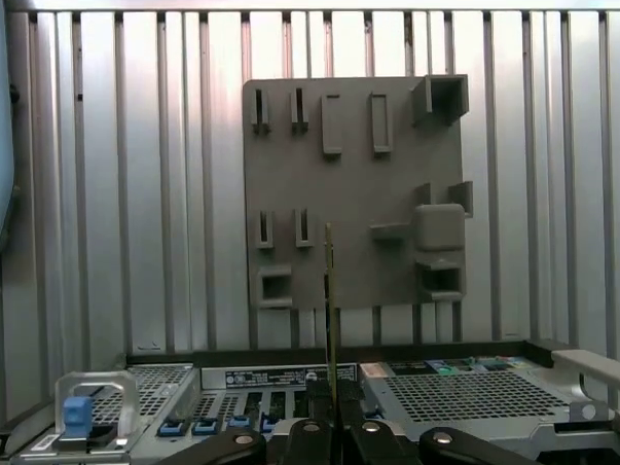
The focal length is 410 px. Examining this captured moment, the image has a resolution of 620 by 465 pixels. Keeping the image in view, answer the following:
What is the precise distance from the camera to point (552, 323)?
40.2 cm

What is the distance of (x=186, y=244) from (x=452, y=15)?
343 millimetres

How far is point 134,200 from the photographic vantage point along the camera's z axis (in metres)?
0.38

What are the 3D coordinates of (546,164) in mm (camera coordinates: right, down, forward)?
(236, -68, 407)

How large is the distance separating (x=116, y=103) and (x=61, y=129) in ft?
0.19

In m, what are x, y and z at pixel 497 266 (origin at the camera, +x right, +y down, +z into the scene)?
(0.185, 0.034, 0.402)

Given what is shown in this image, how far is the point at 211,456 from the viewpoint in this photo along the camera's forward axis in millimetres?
95

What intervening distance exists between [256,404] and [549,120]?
0.39 m

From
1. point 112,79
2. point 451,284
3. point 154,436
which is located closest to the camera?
point 154,436

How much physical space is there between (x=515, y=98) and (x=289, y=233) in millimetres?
262

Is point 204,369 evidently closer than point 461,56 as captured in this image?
Yes

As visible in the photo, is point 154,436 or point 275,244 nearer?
point 154,436

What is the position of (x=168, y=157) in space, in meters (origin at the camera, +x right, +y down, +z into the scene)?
(-0.136, -0.071, 0.389)

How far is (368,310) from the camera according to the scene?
39.2 cm

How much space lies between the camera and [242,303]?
38.7 centimetres

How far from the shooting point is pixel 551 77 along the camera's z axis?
1.344 feet

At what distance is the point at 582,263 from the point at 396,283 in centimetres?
19.3

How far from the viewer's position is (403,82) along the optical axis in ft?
1.29

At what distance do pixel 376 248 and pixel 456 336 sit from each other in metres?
0.12

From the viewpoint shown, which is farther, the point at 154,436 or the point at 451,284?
the point at 451,284

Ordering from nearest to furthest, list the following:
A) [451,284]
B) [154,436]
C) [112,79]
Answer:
1. [154,436]
2. [451,284]
3. [112,79]

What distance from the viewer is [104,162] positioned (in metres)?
0.38

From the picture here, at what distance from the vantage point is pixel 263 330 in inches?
15.23
